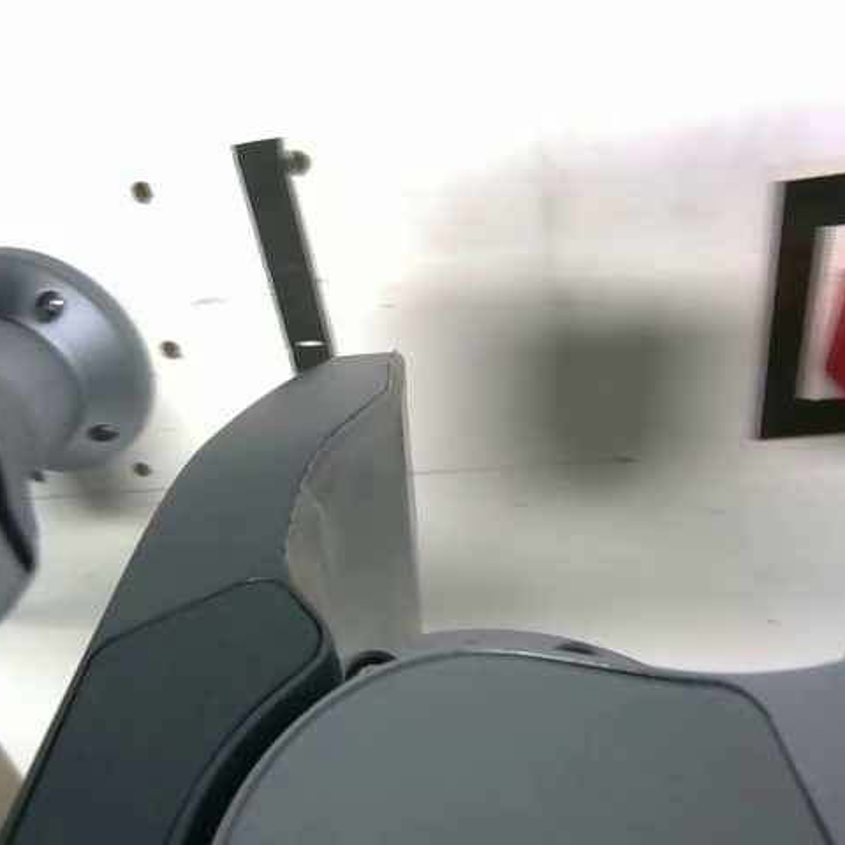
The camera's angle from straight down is 31 degrees.
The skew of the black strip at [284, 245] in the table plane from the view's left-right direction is 80 degrees.
